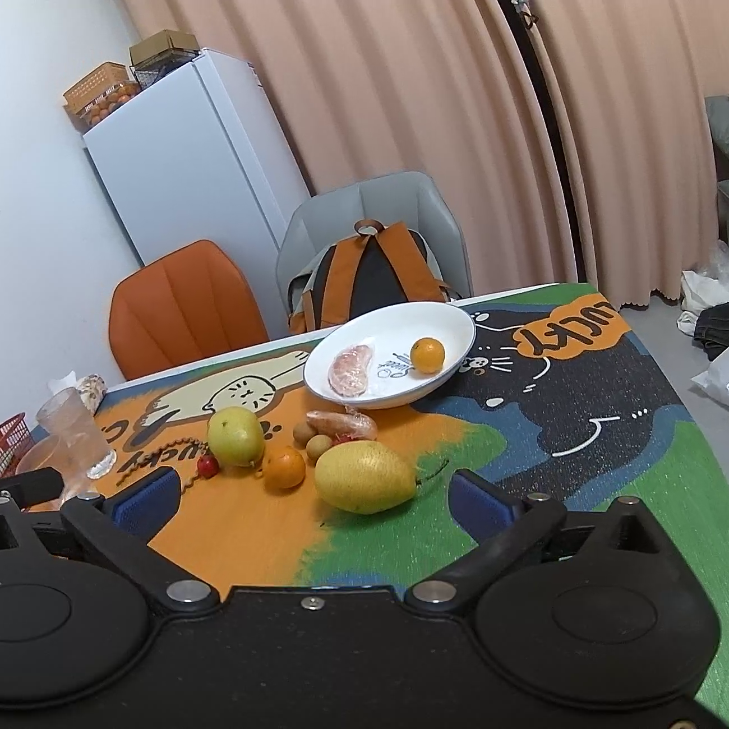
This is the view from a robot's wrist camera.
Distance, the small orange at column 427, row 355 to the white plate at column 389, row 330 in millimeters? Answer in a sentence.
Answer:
I'd say 119 mm.
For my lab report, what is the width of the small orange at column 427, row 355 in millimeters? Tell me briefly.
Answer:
About 37 mm, judging by the image.
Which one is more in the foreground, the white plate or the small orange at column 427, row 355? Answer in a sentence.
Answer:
The small orange is nearer the lens.
